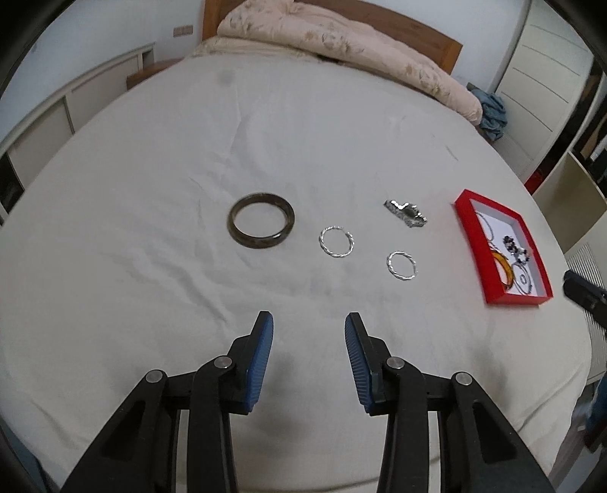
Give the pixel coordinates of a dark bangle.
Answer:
[261, 224]

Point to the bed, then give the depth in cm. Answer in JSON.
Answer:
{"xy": [152, 159], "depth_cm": 28.4}

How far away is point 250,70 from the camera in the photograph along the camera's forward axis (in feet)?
2.07

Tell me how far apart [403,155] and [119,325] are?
528 millimetres

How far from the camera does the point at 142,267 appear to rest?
0.639 ft

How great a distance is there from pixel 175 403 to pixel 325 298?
6.70 inches

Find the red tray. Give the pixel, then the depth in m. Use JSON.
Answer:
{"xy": [470, 235], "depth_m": 0.308}

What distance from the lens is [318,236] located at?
0.26 meters

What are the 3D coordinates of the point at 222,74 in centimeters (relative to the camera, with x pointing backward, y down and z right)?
(-57.5, -62.3, -29.4)

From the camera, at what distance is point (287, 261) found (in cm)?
23.2

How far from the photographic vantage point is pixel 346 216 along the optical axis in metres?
0.28

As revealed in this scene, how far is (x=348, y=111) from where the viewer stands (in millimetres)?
496

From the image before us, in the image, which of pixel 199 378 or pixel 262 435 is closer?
pixel 199 378

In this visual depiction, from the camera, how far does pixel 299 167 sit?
0.32 meters

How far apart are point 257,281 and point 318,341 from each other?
3.07 inches

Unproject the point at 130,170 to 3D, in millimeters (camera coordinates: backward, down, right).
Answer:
(-265, -134, -277)

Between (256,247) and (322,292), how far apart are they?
3.14 inches

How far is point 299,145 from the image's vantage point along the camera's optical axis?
13.89 inches

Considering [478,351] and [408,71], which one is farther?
[408,71]

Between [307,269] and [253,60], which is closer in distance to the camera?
[307,269]
